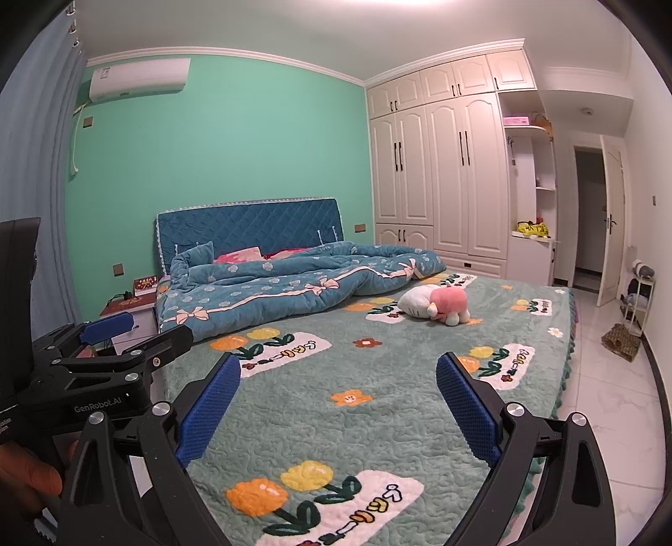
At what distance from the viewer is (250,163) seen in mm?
2057

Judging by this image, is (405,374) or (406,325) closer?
(405,374)

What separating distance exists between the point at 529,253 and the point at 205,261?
245.1cm

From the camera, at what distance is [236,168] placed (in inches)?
78.17

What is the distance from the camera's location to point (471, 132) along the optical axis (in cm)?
185.3

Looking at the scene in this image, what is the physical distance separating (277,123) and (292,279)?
5.856 feet

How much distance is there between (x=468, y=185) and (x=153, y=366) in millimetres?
2553

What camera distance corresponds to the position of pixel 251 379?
60.4 centimetres

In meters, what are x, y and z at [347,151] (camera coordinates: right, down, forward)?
(0.132, -1.500, 2.653)

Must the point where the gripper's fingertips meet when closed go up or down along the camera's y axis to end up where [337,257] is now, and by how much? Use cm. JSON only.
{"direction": "up", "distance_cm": 21.2}

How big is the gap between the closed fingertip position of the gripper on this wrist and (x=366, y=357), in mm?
611

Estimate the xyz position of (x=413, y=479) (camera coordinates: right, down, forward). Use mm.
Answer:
(122, 300, 306)

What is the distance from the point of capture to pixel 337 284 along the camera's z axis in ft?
3.75

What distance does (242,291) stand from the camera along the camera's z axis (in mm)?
1097

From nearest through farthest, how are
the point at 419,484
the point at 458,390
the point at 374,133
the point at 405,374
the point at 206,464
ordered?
the point at 458,390 → the point at 419,484 → the point at 206,464 → the point at 405,374 → the point at 374,133

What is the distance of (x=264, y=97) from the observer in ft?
6.42

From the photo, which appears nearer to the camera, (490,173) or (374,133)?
(490,173)

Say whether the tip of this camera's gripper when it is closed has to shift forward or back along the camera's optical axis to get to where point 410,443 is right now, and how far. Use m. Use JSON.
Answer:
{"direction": "forward", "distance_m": 0.259}

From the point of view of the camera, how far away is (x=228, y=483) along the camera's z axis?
1.007ft

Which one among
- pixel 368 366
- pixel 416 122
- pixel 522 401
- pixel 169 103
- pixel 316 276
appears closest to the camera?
pixel 522 401

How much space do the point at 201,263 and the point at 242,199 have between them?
0.94 m

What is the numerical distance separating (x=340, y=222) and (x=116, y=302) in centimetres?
224.4

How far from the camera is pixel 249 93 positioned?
1.85 metres

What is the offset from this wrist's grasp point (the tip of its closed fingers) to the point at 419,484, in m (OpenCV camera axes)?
(0.127, 0.266, 0.163)

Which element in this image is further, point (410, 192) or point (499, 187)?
point (410, 192)

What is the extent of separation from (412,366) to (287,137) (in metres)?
2.37

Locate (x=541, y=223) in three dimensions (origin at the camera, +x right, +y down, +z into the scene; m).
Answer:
(1.903, -0.568, 1.787)
